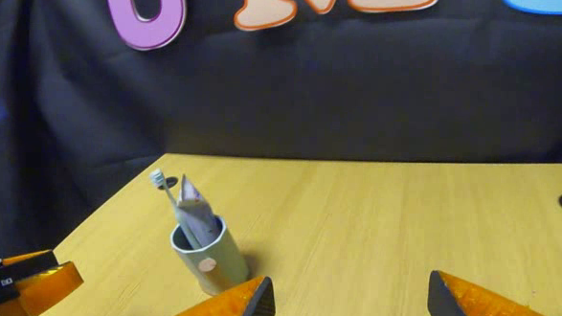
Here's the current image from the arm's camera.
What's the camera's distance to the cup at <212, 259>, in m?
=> 0.347 m.
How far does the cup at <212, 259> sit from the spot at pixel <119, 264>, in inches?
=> 11.4 in.
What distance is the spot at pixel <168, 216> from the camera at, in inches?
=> 24.2 in.
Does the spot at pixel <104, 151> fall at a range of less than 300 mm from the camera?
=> No.
